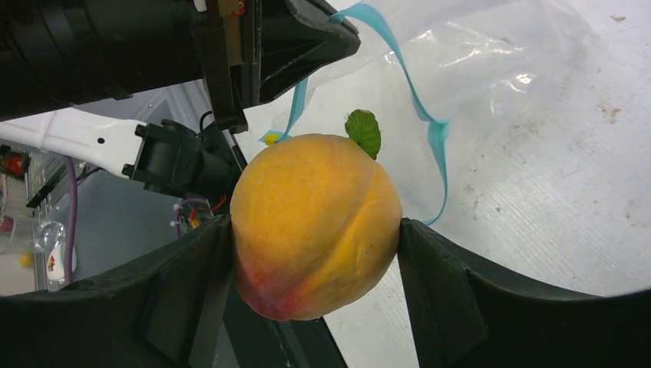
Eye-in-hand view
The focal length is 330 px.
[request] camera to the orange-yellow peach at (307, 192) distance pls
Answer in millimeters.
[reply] approx. 120 mm
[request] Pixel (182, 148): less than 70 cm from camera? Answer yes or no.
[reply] yes
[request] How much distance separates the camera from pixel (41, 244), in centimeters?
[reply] approx. 71.0 cm
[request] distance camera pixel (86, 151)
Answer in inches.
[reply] approx. 13.7 in
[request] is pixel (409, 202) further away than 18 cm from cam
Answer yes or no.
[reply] yes
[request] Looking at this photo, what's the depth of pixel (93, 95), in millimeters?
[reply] approx. 136 mm
